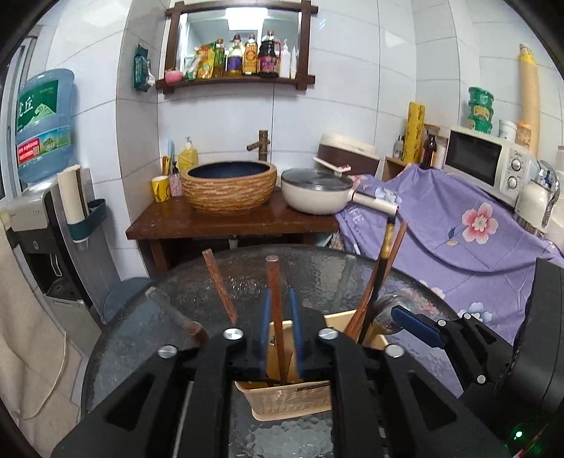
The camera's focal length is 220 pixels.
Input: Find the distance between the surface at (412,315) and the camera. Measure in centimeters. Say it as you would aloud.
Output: fourteen centimetres
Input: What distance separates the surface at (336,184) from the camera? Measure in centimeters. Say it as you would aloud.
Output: seventy-four centimetres
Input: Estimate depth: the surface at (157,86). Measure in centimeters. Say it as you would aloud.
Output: seventy-two centimetres
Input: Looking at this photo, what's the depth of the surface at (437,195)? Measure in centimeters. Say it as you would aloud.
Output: seventy-five centimetres
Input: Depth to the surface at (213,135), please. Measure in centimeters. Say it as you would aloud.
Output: ninety-five centimetres
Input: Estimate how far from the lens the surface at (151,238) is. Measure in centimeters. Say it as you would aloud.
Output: sixty-seven centimetres
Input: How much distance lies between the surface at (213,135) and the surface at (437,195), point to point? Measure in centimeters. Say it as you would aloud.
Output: one hundred nine centimetres
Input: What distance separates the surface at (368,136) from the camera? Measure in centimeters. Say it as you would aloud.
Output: one hundred seven centimetres
